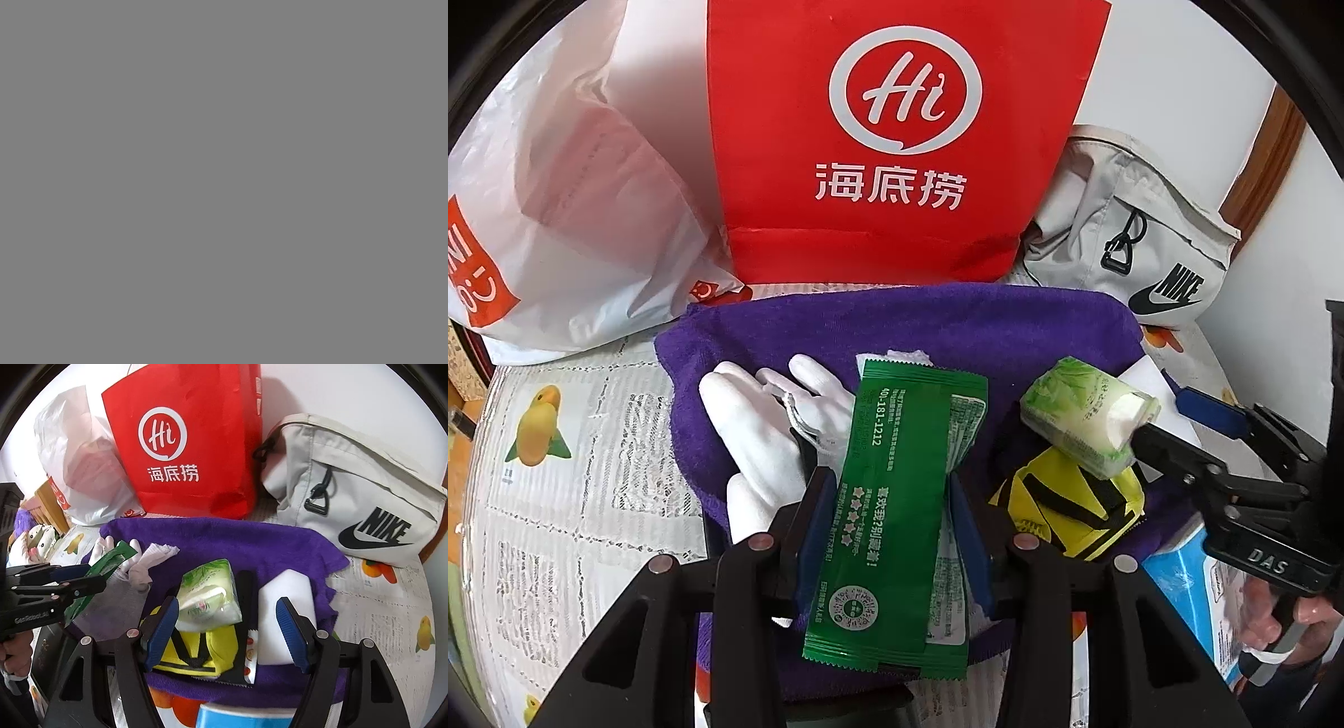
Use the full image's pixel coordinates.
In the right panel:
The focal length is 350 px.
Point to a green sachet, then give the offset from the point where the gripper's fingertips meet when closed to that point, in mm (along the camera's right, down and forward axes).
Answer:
[897, 505], offset (2, 4, -20)

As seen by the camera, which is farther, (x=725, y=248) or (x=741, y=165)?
(x=725, y=248)

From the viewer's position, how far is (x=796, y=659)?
0.353 feet

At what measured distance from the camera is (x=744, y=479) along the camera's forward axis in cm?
13.0

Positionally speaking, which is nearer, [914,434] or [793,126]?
[914,434]

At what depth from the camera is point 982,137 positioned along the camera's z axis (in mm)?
162

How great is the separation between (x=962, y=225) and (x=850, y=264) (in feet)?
0.286

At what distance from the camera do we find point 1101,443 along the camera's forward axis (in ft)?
0.505

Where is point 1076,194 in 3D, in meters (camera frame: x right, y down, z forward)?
(0.158, -0.166, 0.226)

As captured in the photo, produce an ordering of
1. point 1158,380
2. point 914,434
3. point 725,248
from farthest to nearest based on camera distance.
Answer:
point 725,248, point 1158,380, point 914,434

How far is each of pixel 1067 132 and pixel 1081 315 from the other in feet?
0.511

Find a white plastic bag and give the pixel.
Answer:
(571,186)

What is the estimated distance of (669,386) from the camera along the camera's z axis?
0.624ft

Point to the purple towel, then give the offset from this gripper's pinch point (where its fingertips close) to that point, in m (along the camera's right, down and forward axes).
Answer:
[952, 326], offset (0.044, -0.079, 0.107)

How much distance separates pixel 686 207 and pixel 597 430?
161 millimetres

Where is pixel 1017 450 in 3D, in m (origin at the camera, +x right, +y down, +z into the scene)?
(0.075, 0.036, 0.191)

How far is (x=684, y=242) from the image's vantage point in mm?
191

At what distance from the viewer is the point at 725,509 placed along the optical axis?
12.8 cm

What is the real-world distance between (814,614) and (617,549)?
0.457 ft

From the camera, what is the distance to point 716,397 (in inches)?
5.61
